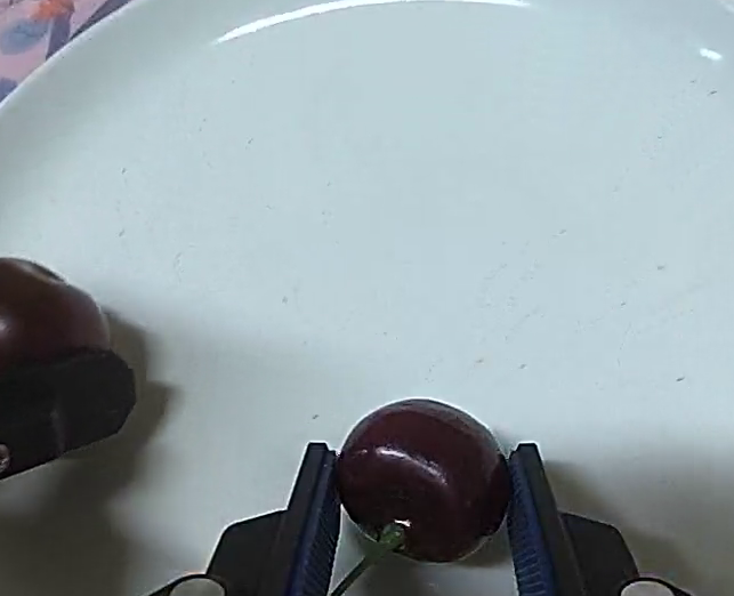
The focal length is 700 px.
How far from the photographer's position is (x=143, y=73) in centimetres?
21.7

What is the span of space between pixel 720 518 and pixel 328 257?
0.361ft

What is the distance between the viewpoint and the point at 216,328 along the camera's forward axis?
0.172 m

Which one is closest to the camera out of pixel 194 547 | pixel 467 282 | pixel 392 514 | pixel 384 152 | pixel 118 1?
pixel 392 514

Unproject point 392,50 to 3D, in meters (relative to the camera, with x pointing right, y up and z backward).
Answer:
(0.007, 0.075, -0.205)

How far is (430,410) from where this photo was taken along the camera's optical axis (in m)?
0.119

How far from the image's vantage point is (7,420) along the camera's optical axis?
0.111 metres

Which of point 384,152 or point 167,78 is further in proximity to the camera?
point 167,78

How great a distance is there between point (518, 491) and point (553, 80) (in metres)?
0.122

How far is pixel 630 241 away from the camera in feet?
0.517

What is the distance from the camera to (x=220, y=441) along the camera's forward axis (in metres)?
0.154

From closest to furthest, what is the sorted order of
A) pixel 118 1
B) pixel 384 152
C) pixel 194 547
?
1. pixel 194 547
2. pixel 384 152
3. pixel 118 1

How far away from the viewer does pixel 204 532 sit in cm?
14.2

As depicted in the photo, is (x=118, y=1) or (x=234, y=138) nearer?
(x=234, y=138)

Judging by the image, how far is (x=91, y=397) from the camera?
0.133 meters

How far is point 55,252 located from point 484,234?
0.126 metres

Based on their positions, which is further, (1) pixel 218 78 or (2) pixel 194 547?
(1) pixel 218 78

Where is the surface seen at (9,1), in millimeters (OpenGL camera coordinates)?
(-194, 156, -318)

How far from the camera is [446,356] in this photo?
0.154 m

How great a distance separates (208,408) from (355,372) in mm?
36

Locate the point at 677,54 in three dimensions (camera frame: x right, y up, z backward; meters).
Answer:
(0.082, 0.066, -0.168)

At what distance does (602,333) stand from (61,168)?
16.9 cm

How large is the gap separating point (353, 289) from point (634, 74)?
0.313 ft
